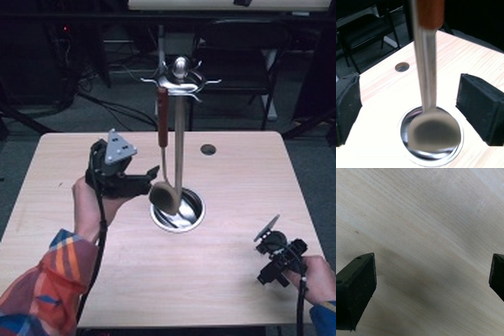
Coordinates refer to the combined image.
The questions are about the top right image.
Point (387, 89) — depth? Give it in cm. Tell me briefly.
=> Point (387, 89) sits about 45.1 cm away.
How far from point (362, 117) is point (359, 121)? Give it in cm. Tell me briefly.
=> That's roughly 1.2 cm.
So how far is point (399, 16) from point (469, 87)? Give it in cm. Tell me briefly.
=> ~236.1 cm
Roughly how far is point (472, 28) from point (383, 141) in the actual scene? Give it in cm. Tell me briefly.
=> About 130.7 cm.
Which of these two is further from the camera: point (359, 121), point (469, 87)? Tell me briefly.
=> Point (359, 121), by depth.
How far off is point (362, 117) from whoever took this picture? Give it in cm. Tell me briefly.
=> Its depth is about 38.9 cm.
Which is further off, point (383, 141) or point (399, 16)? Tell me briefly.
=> point (399, 16)
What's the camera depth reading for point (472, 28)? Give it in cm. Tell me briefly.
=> I'd say 137.0 cm.
